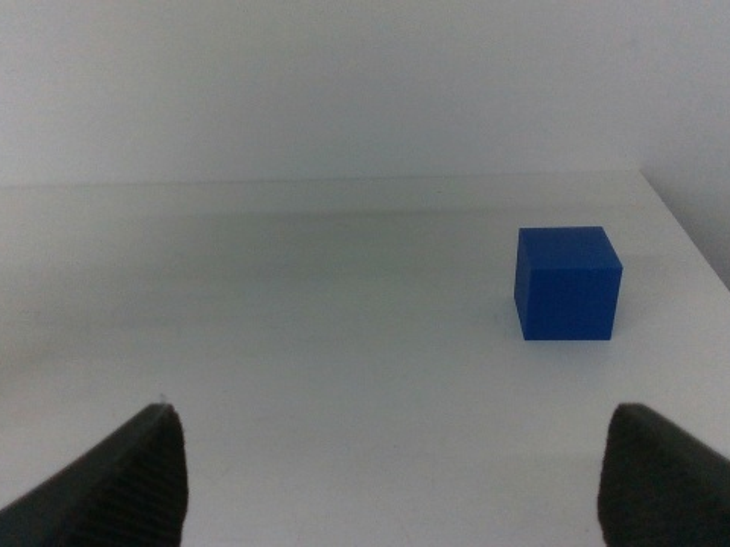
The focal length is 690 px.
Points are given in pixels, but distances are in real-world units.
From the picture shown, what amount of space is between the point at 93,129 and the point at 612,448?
2.023 ft

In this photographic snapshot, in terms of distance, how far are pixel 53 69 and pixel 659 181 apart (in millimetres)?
551

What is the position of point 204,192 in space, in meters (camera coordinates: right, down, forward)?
(-0.146, -0.074, 0.624)

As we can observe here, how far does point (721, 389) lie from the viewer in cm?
37.5

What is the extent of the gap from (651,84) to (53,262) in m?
0.507

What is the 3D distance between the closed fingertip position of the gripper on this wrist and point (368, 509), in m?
0.215

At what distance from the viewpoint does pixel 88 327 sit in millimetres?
449

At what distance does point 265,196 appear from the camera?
0.611 metres

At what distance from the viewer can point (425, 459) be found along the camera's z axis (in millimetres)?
343

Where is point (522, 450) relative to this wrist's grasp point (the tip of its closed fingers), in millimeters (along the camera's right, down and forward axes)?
(73, 57, 227)

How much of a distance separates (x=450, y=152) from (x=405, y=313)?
22.9 cm

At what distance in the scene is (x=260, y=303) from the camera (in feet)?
1.540

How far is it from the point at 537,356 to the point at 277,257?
211 millimetres

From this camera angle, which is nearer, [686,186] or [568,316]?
[568,316]

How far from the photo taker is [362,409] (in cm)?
37.6

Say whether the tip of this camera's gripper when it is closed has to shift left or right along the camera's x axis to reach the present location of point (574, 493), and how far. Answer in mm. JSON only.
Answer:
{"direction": "right", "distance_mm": 91}

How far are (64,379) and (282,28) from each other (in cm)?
33.6

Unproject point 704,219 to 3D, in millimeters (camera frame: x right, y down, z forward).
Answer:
(317, -50, 649)

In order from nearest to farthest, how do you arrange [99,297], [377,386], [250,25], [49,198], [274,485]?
[274,485]
[377,386]
[99,297]
[250,25]
[49,198]

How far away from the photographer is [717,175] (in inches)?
24.67

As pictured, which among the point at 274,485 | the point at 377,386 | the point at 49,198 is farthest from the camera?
the point at 49,198

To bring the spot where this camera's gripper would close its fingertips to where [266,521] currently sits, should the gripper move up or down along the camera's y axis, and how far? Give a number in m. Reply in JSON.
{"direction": "down", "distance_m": 0.082}

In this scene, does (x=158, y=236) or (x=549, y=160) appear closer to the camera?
(x=158, y=236)

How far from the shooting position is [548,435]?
0.354m

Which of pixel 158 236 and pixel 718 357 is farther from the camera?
pixel 158 236

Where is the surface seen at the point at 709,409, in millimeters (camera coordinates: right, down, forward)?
(179, 71, 363)

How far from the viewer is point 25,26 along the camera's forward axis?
58.5 centimetres
